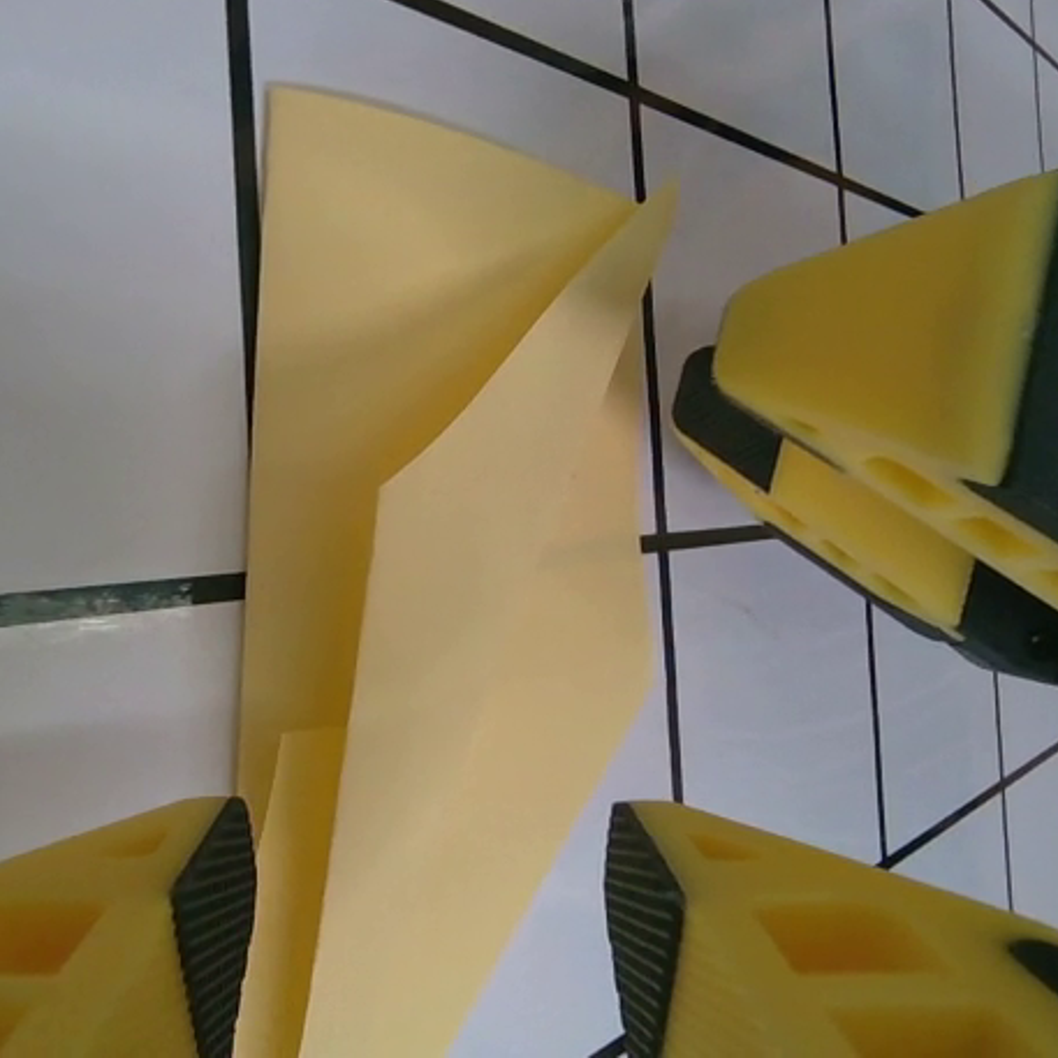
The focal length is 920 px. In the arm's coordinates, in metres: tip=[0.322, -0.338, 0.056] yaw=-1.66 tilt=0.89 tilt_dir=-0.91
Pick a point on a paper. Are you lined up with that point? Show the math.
Paper: pixel (445, 619)
Going straight down, the gripper lands at: (205, 774)
Offset right in the image ≈ 0.039 m
Offset up in the image ≈ 0.022 m
Image right, in the arm's axes = (cos(yaw), sin(yaw)) = (cos(-1.66), sin(-1.66)) = (-0.089, -0.996)
Image up, in the arm's axes = (-sin(yaw), cos(yaw)) = (0.996, -0.089)
Move = offset right · image right + offset up · image up = 0.039 · (-0.089, -0.996) + 0.022 · (0.996, -0.089) = (0.018, -0.041) m
Goal = tip + move = (0.322, -0.338) + (0.018, -0.041) = (0.340, -0.379) m
Distance to move = √(0.018² + (-0.041)²) = 0.045 m
Lined up (within 0.02 m)? 0.045 ≥ 0.02, so no
